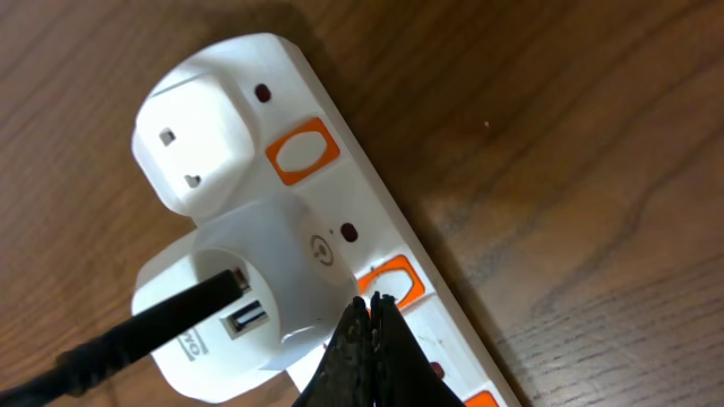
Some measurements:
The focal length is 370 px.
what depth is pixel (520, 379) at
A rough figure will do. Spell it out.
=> One hundred thirty-eight millimetres
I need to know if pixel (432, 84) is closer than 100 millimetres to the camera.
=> No
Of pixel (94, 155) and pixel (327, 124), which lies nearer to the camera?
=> Pixel (327, 124)
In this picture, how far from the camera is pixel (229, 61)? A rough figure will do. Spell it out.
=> One hundred twenty-four millimetres
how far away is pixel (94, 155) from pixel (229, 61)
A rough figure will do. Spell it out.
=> One hundred nine millimetres
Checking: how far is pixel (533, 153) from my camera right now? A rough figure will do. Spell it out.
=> One hundred twenty-four millimetres
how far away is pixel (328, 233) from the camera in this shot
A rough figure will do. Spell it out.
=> One hundred thirteen millimetres
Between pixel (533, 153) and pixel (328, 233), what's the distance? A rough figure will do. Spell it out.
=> Seventy-four millimetres
